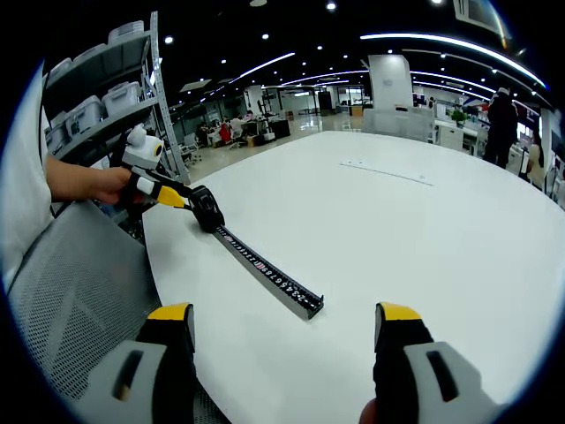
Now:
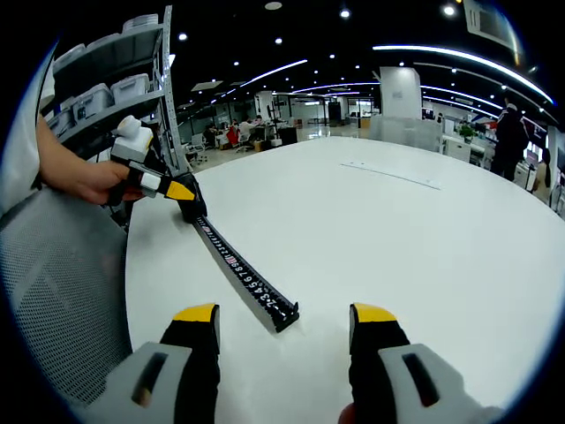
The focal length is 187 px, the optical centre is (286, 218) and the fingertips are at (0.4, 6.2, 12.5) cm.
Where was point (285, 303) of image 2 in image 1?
[313, 296]
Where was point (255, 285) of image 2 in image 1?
[286, 285]
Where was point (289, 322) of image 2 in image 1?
[316, 310]
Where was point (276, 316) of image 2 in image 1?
[307, 307]
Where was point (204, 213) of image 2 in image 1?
[222, 223]
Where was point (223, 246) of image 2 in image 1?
[250, 254]
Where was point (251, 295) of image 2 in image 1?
[284, 294]
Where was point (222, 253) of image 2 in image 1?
[250, 260]
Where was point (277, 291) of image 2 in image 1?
[305, 288]
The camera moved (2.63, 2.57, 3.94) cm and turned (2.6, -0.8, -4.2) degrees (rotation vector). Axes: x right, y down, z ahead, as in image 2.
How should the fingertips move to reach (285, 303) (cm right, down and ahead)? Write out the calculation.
Same point in image 1: (313, 296)
Lens distortion: too large to triangulate
Estimated depth ≈ 14.5 cm
Right of the camera ≈ 0.0 cm
Down from the camera ≈ 7.1 cm
From the fingertips = (right, down, depth) - fingertips = (0.0, 7.1, 14.5) - (0.4, 6.2, 12.5) = (-0.4, 0.9, 2.0) cm
Would the fingertips close on that exact spot? no
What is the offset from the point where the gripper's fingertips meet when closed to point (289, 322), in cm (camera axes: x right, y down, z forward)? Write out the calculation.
Same point in image 1: (316, 310)
Lens distortion: too large to triangulate
Estimated depth ≈ 13.8 cm
Right of the camera ≈ 0.2 cm
Down from the camera ≈ 8.7 cm
From the fingertips = (right, down, depth) - fingertips = (0.2, 8.7, 13.8) - (0.4, 6.2, 12.5) = (-0.2, 2.5, 1.3) cm
Would the fingertips close on that exact spot? no
